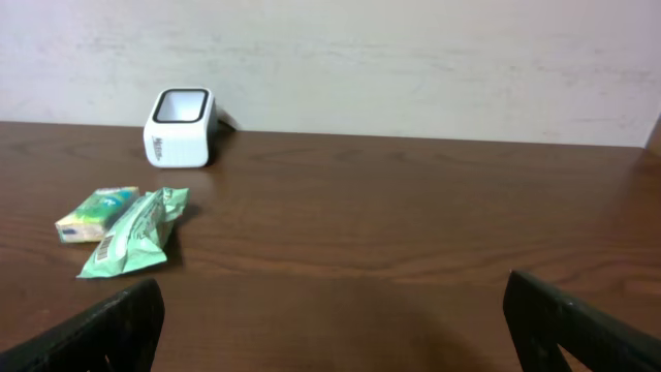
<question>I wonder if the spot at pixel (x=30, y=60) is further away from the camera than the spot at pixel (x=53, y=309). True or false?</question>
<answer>true</answer>
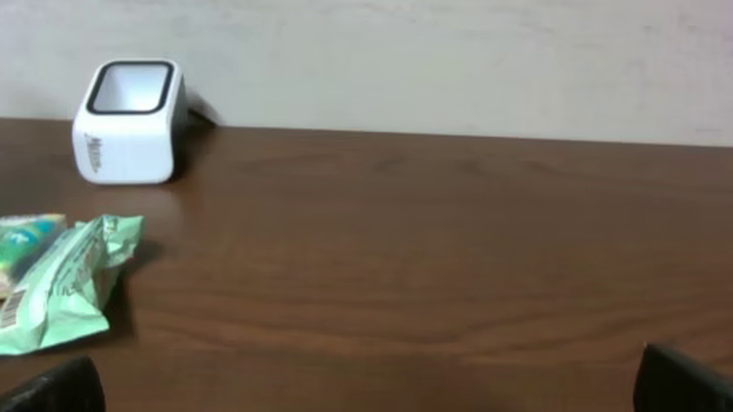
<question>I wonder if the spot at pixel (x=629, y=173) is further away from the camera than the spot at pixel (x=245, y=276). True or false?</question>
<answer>true</answer>
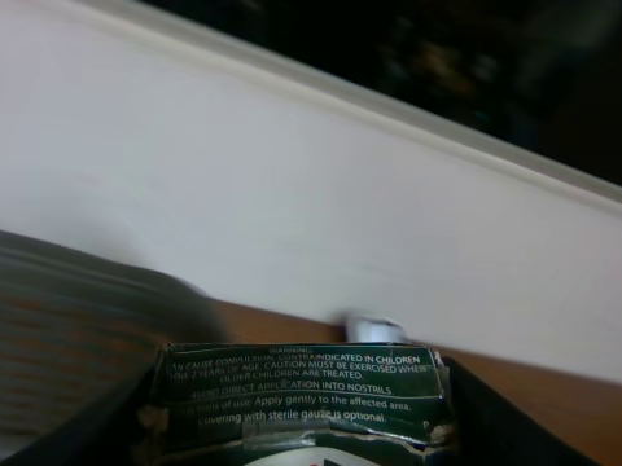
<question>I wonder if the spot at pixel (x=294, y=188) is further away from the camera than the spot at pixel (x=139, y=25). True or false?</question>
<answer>true</answer>
